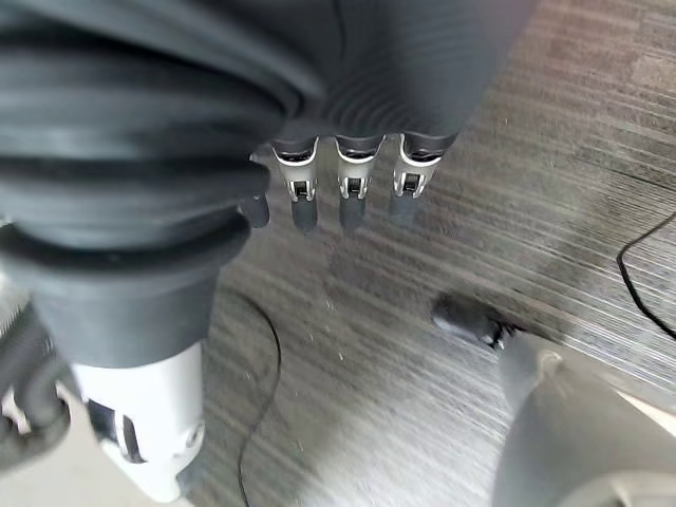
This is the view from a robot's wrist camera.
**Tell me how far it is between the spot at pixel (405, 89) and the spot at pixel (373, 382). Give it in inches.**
Roughly 24.0 in in a straight line.

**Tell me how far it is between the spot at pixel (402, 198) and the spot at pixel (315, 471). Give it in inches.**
Roughly 26.7 in in a straight line.

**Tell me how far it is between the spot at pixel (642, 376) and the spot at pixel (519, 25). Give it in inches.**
Roughly 25.1 in in a straight line.

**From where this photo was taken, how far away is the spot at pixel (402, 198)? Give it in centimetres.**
Around 17.8 cm.

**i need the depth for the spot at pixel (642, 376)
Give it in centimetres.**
The spot at pixel (642, 376) sits about 49.3 cm away.

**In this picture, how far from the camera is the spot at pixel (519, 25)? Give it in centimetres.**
Somewhere near 7.4 cm.

